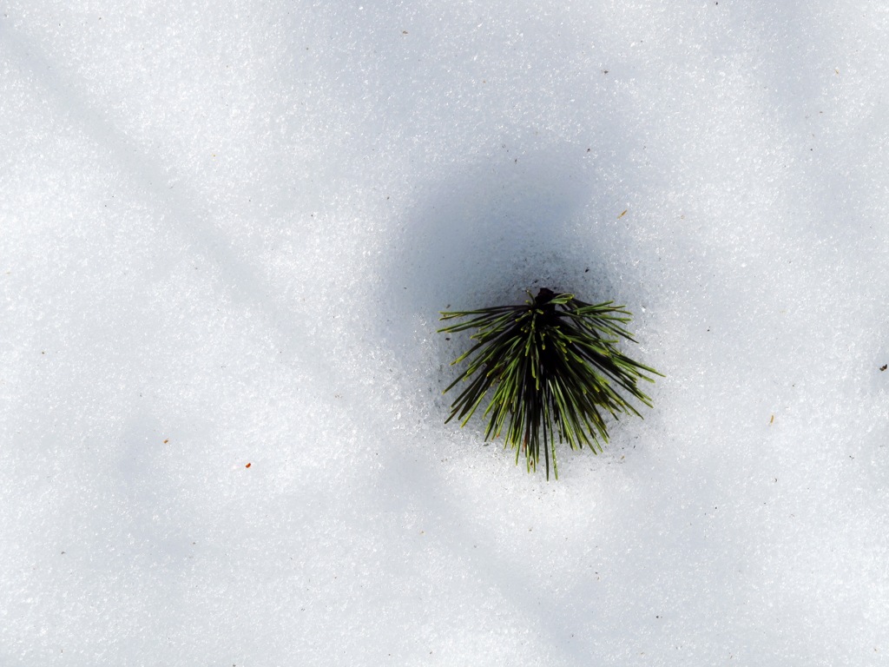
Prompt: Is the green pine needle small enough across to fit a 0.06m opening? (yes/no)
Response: no

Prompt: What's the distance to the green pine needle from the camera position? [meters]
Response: 0.403m

